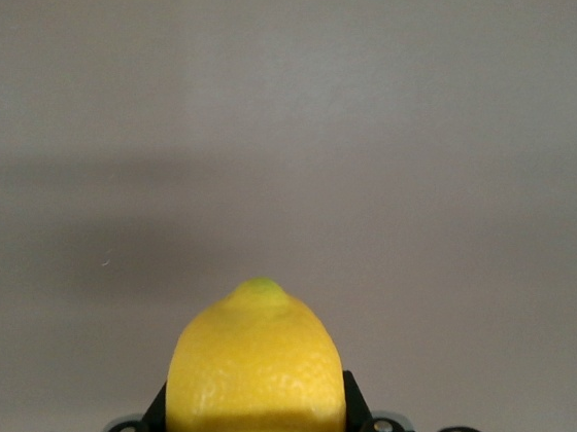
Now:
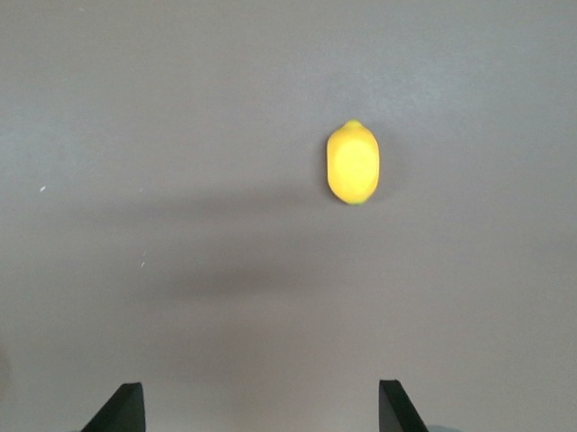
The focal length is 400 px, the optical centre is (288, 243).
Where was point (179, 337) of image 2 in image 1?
[145, 348]
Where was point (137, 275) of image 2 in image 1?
[97, 277]
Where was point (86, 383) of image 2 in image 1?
[19, 403]
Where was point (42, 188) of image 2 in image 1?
out of view
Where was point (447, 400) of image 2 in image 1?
[419, 404]
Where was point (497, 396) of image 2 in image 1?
[463, 399]
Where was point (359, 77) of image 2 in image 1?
[374, 76]
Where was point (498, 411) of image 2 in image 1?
[462, 413]
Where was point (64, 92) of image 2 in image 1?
[11, 42]
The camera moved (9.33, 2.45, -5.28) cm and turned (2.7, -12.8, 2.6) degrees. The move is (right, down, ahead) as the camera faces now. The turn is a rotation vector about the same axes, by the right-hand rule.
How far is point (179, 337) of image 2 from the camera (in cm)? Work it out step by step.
Match in image 1: (145, 348)
Lens distortion: small
Without the rotation = (145, 348) rotated by (-2.7, 12.8, -2.6) degrees = (244, 367)
Disparity in x = 244 − 179 = 65 px
Pixels from centre = 244 − 288 = -44 px
Depth = (focal length × move right − pixels from centre × move ahead) / disparity = (400 × 9.33 − (-44) × (-5.28)) / 65 = (3732 − 232.32) / 65 = 3499.68 / 65 = 53.8 cm
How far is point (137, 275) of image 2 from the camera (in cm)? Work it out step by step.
Match in image 1: (97, 277)
Lens distortion: small
Without the rotation = (97, 277) rotated by (-2.7, 12.8, -2.6) degrees = (199, 299)
Disparity in x = 199 − 137 = 62 px
Pixels from centre = 199 − 288 = -89 px
Depth = (focal length × move right − pixels from centre × move ahead) / disparity = (400 × 9.33 − (-89) × (-5.28)) / 62 = (3732 − 469.92) / 62 = 3262.08 / 62 = 52.6 cm
